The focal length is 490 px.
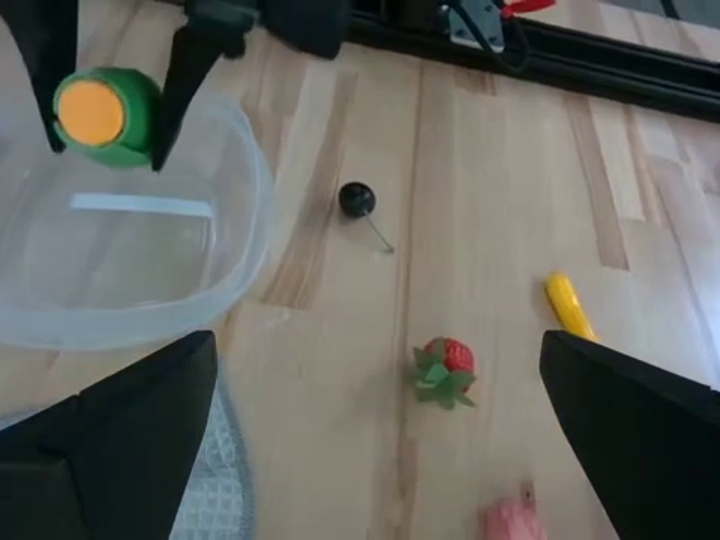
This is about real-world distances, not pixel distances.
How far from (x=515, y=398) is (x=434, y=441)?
0.190 feet

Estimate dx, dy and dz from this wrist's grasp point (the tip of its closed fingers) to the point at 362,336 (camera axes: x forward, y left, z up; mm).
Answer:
(182, 7, -21)

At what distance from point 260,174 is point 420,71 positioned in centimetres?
22.3

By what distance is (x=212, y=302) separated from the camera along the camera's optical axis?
0.240 m

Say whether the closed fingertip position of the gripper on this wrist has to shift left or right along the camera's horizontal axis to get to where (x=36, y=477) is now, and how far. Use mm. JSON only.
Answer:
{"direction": "left", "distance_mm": 43}

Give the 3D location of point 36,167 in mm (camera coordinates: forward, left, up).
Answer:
(302, 204, 65)

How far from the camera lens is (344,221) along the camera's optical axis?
0.335m

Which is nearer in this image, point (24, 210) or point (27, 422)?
point (27, 422)

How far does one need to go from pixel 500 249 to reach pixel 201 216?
0.204 metres

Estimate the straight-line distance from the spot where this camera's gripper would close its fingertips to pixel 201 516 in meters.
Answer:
0.158

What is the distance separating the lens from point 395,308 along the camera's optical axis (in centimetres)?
30.6

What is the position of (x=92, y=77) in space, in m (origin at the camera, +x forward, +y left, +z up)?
(0.207, 0.115, 0.083)

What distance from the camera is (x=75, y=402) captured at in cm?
7.1

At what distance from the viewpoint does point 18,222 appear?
28.7 cm

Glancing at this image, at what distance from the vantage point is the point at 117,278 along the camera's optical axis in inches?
11.06

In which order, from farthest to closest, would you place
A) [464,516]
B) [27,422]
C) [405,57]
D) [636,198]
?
1. [405,57]
2. [636,198]
3. [464,516]
4. [27,422]

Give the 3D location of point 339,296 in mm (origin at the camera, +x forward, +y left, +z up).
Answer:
(303, 13, -16)

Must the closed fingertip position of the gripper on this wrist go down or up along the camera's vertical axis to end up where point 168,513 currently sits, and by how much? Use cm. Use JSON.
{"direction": "down", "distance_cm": 2.4}

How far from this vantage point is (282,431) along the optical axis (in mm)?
254

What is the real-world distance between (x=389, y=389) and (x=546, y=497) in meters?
0.099

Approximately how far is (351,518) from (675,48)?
585 millimetres

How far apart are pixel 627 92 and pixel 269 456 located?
0.454 meters

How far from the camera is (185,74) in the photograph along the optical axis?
0.697 feet

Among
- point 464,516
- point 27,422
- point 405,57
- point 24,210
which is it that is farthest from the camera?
point 405,57

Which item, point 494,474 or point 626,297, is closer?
point 494,474

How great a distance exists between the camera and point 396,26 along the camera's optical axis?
1.442ft

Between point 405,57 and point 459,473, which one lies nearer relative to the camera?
point 459,473
